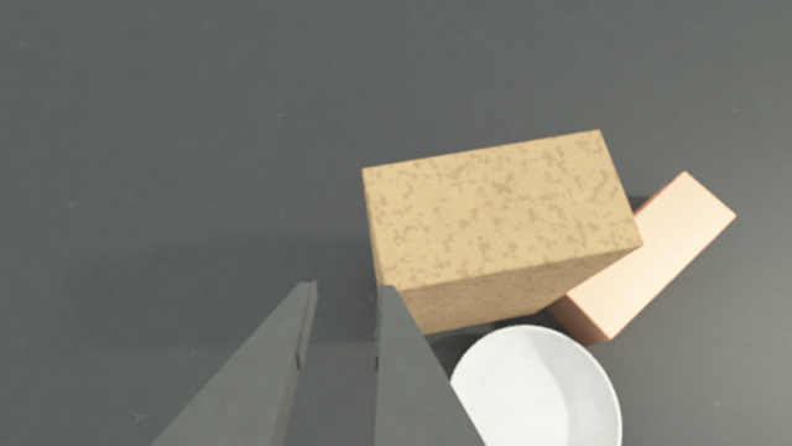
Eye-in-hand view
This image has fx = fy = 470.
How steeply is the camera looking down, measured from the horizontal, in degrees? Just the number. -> 69
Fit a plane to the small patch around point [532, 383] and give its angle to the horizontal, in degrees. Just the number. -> 0
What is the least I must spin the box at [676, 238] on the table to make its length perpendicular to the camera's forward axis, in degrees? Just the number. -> 40
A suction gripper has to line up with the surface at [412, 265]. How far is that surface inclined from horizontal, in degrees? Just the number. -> 0
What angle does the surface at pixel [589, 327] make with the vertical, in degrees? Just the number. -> 1
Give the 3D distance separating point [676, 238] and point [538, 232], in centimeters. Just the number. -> 18.1
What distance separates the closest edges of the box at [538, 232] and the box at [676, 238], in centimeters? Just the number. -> 0.6
